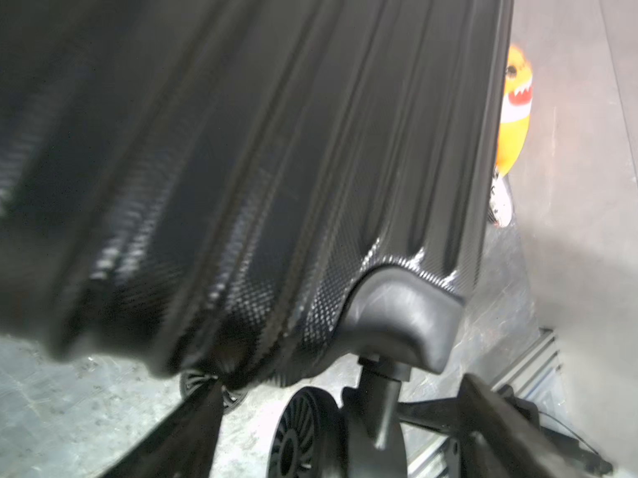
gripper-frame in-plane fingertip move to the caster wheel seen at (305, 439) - 14 millimeters to the left, 34 millimeters down.
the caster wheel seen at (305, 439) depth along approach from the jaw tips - 7 millimeters.
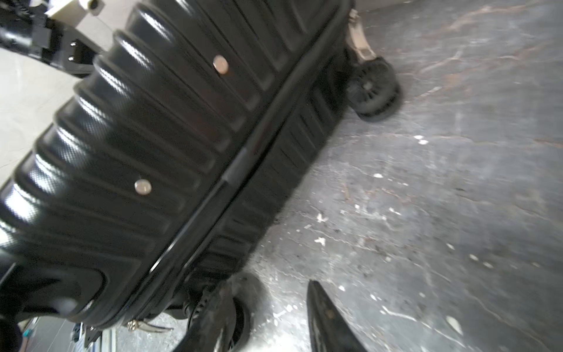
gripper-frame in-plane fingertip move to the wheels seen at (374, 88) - 110 millimeters to the right, 72 millimeters up.
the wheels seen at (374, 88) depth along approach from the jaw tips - 175 millimeters.
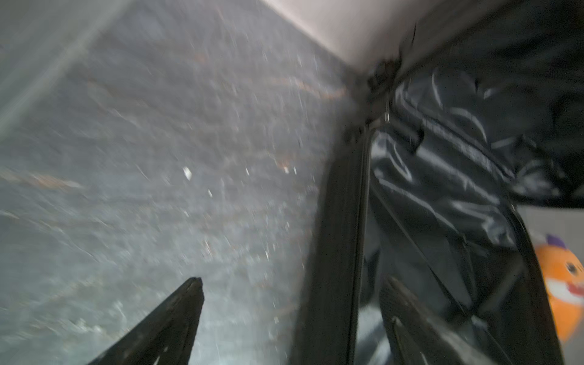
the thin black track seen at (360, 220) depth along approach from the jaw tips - 116 millimeters.
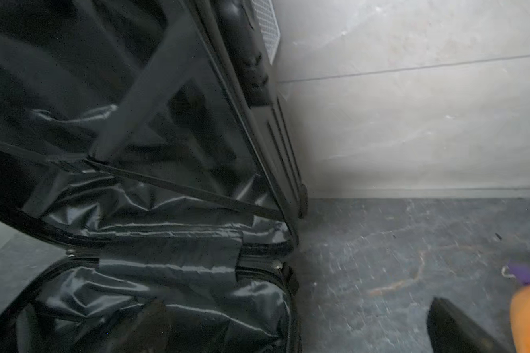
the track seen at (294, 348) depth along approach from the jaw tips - 106 millimeters.
